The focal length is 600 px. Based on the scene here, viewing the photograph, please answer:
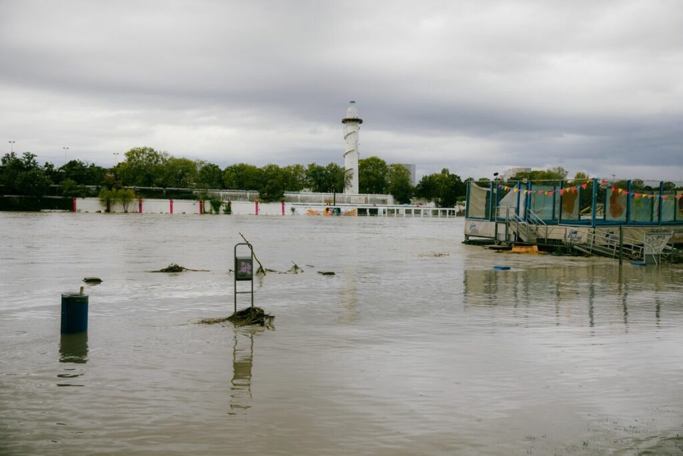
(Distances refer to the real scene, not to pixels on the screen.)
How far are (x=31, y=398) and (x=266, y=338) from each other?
4.38 metres

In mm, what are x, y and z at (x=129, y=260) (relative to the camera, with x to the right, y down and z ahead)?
(-9545, 1473, 26844)

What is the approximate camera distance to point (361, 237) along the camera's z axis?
55.0 meters

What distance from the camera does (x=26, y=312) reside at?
13203 mm

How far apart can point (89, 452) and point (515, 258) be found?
2829cm

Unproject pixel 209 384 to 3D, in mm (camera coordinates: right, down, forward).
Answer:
(-1763, 2088, 7969)

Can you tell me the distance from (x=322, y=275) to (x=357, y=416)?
51.5ft

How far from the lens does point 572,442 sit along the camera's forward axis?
6.17 metres

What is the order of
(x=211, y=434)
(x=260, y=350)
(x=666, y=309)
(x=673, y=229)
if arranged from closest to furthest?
(x=211, y=434) → (x=260, y=350) → (x=666, y=309) → (x=673, y=229)

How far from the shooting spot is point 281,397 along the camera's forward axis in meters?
7.46

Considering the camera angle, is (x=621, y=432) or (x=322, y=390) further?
(x=322, y=390)

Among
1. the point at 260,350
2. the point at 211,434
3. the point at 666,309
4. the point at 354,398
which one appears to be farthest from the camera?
the point at 666,309

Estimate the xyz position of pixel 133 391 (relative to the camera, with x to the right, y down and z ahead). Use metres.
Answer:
(-2.66, 2.09, 7.61)

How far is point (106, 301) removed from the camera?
15.0 metres

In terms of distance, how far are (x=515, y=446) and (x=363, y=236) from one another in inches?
1982

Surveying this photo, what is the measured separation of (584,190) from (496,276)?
13396 millimetres

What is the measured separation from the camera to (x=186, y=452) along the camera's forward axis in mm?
5824

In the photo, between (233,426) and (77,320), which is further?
(77,320)

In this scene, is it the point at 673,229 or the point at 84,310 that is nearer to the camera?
the point at 84,310

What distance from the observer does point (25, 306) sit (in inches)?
548

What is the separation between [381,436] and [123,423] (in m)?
2.84

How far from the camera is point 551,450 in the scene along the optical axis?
5.97m

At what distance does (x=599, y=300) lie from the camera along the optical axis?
54.0 feet
